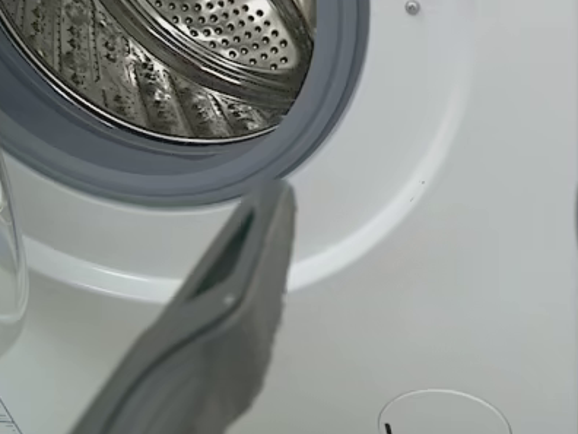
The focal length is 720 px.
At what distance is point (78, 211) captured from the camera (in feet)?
1.992

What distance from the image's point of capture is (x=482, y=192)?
469mm

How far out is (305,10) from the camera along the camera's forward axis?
0.832 meters

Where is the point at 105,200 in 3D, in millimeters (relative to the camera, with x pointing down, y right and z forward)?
(-14, -140, 595)

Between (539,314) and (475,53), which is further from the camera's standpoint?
(539,314)

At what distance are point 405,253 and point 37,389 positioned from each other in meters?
0.399

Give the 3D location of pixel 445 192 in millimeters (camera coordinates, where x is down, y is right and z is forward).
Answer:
(-17, 104, 478)

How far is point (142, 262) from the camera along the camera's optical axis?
617 mm

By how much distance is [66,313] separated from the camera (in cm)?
65.4

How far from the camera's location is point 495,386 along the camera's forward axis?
57.3 cm

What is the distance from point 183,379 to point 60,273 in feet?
1.881

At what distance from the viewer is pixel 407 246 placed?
20.17 inches

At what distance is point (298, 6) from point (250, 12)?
7.1 cm

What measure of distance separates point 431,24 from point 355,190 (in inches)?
5.43

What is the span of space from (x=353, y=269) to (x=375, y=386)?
4.93 inches

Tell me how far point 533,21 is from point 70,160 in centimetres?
36.8

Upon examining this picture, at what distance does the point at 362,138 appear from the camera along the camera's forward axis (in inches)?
19.46

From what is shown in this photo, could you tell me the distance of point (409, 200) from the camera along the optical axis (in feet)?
1.619

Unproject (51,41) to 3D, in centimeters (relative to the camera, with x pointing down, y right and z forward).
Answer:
(-18.2, -24.1, 78.4)
